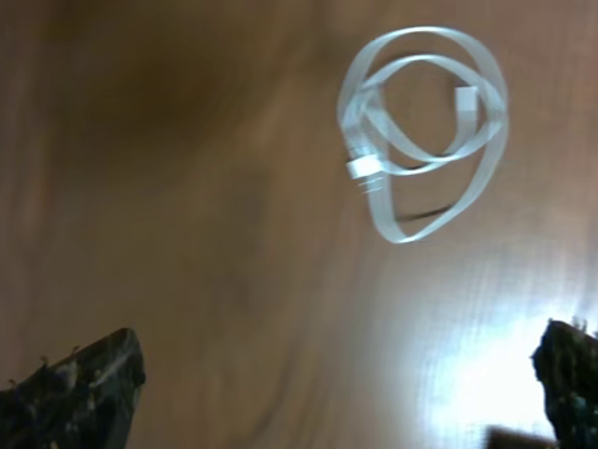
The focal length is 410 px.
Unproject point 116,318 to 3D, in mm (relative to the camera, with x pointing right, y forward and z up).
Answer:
(-146, 337, -76)

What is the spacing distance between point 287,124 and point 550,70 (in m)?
0.198

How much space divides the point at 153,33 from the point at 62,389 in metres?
0.312

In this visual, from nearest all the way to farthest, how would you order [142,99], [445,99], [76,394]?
[76,394]
[445,99]
[142,99]

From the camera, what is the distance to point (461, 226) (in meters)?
0.295

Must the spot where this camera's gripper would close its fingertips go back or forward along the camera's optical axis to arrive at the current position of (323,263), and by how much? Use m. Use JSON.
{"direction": "forward", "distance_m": 0.216}

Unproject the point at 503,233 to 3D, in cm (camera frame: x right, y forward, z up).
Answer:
(15.4, 29.1, -0.7)

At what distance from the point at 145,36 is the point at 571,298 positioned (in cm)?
38.2

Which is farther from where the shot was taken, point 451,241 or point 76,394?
point 451,241

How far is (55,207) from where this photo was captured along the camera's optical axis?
0.339m

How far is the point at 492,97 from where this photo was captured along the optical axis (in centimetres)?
28.6

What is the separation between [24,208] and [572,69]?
17.20 inches

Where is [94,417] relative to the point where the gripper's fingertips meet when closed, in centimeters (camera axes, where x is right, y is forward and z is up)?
(-4.9, -0.9, -0.5)

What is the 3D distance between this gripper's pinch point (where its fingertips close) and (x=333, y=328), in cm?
22.4

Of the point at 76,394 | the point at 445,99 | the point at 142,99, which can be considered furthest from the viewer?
the point at 142,99

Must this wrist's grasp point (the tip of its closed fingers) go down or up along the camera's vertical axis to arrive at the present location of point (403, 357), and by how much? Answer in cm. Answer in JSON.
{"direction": "down", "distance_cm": 6.8}

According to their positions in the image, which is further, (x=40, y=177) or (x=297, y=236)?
(x=40, y=177)

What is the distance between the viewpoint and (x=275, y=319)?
0.319 m

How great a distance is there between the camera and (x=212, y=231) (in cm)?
32.2

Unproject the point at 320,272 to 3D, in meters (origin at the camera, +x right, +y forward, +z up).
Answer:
(0.017, 0.312, -0.037)

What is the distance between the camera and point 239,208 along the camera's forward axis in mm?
318

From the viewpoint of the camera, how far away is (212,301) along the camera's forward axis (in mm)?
325

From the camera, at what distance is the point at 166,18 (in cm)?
31.8

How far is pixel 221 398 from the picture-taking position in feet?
1.078

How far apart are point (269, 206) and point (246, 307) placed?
8.1cm

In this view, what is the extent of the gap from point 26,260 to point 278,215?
0.690 ft
